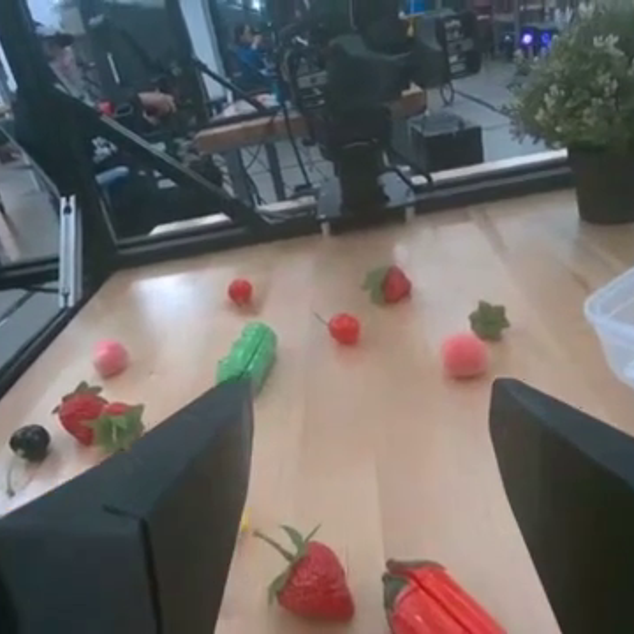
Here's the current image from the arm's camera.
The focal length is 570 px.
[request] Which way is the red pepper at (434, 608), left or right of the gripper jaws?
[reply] Right.
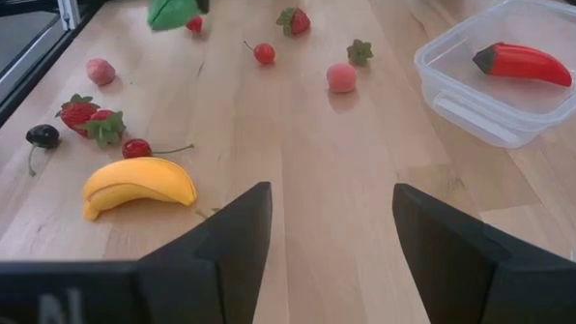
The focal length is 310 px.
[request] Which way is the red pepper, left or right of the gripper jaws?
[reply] Right.
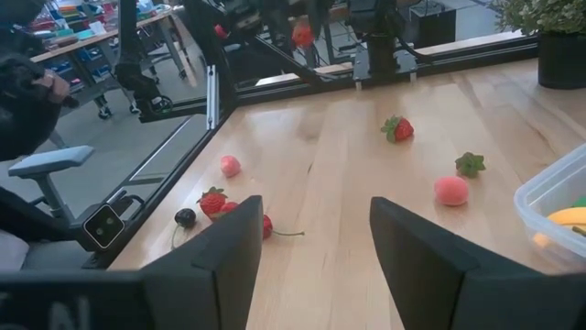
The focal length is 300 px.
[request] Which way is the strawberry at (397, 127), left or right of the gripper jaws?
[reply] Right.
